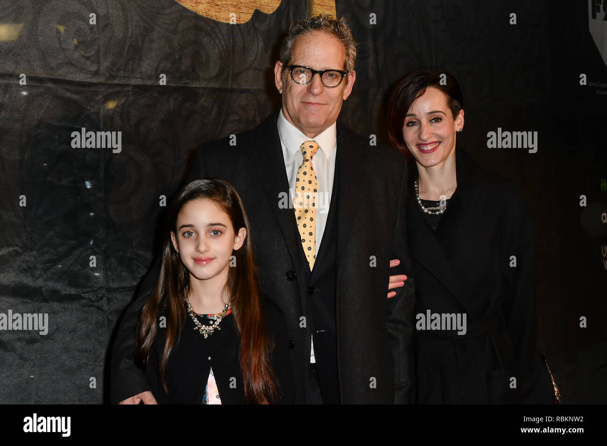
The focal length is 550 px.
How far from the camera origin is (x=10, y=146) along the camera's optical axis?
8.62ft

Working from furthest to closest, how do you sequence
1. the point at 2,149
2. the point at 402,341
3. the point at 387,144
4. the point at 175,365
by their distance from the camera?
the point at 387,144, the point at 2,149, the point at 402,341, the point at 175,365

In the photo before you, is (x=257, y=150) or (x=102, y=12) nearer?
(x=257, y=150)

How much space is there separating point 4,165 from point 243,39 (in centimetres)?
140

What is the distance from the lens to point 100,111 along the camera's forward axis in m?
2.77

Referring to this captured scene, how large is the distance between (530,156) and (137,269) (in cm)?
279

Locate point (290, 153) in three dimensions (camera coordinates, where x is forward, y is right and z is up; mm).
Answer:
(2148, -50, 273)

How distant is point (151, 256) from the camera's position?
9.57 feet

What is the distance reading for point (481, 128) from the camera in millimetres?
3738

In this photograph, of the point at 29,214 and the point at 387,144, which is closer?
the point at 29,214

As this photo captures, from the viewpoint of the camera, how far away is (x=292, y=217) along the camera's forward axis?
6.60 feet

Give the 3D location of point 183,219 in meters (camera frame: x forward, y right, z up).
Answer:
(1.90, -0.42, 0.01)

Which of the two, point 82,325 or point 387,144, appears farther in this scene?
point 387,144

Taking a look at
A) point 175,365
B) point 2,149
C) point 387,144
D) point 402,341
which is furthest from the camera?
point 387,144

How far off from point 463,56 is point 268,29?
138cm

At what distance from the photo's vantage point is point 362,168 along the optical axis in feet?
7.02

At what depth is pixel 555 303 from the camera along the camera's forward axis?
12.9 feet

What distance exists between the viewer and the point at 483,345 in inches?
90.0

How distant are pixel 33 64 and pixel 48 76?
83 millimetres

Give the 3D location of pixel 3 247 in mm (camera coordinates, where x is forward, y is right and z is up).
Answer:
(2643, -1448, -116)

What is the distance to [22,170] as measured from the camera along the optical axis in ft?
8.69

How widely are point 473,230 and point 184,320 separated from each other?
1265 mm

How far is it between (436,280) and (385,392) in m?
0.52
